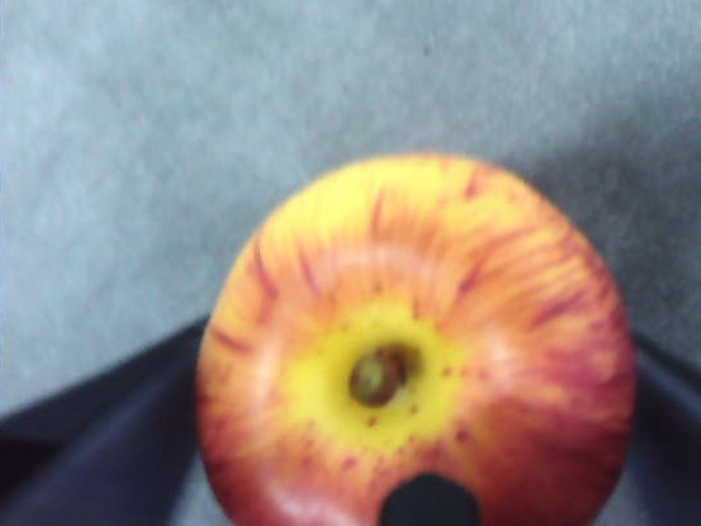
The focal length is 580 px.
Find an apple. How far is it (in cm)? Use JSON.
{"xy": [416, 318], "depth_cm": 7.6}
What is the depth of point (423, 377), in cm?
7.7
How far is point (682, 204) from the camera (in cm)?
13.7
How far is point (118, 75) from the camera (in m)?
0.15
